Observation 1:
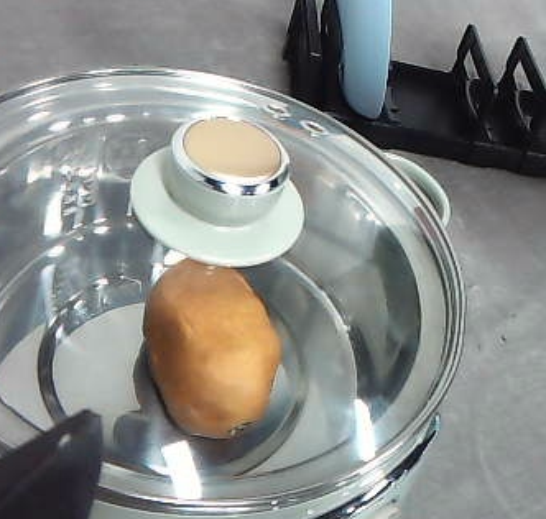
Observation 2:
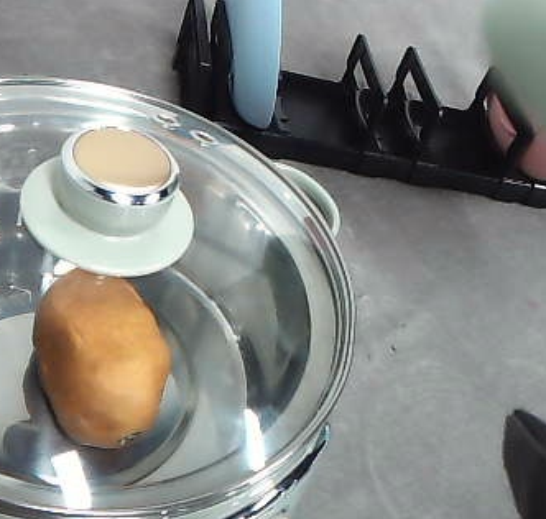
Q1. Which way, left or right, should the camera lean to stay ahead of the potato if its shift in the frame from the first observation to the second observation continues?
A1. left

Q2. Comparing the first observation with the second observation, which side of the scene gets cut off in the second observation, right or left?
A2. left

